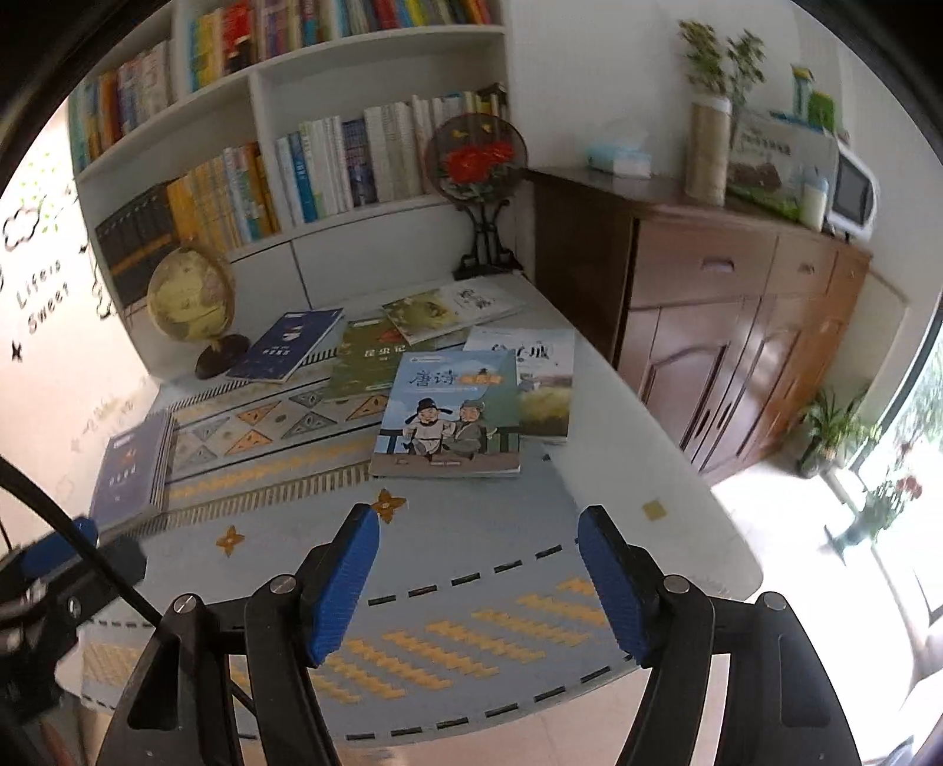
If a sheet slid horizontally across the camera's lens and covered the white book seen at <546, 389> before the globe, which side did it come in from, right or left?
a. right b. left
a. right
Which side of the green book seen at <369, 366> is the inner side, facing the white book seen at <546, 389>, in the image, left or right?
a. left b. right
b. right
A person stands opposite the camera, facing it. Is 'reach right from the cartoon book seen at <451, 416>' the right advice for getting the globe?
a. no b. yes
b. yes
